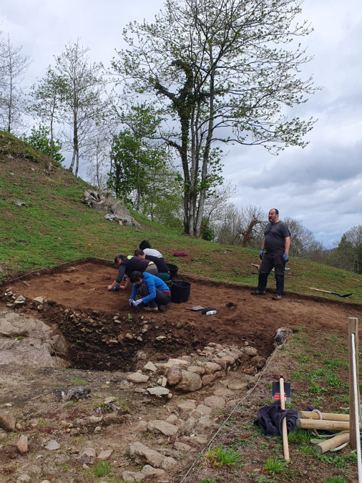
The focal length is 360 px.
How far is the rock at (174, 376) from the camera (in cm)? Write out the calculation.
Opposite edges: (173, 364), (173, 385)
Real size ≈ 27.2 cm
Size in the image = 385 - 364 = 21 px
Distance = focal length × real size / size in the image = 360 × 27.2 / 21 = 466.3 cm
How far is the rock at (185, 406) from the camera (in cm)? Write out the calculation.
Opposite edges: (179, 409), (195, 402)
Real size ≈ 20.3 cm
Size in the image = √((195 - 179)² + (409 - 402)²) = 17 px
Distance = focal length × real size / size in the image = 360 × 20.3 / 17 = 429.9 cm
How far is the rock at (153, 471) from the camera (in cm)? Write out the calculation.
Opposite edges: (143, 466), (164, 474)
Real size ≈ 18.4 cm
Size in the image = √((164 - 143)² + (474 - 466)²) = 22 px
Distance = focal length × real size / size in the image = 360 × 18.4 / 22 = 301.1 cm
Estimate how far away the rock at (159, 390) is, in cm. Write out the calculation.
Opposite edges: (147, 391), (169, 391)
Real size ≈ 26.3 cm
Size in the image = 169 - 147 = 22 px
Distance = focal length × real size / size in the image = 360 × 26.3 / 22 = 430.4 cm
